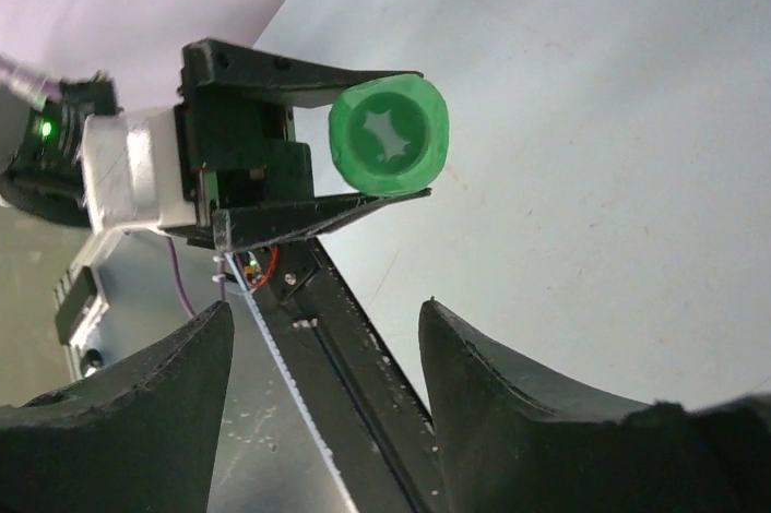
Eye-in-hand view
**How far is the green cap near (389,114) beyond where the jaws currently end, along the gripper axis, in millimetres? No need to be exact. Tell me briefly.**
101 mm.

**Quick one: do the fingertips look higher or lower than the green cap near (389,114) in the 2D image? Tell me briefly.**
In the 2D image, the fingertips appear lower than the green cap near (389,114).

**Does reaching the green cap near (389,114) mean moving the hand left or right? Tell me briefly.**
Right, judging by the image.

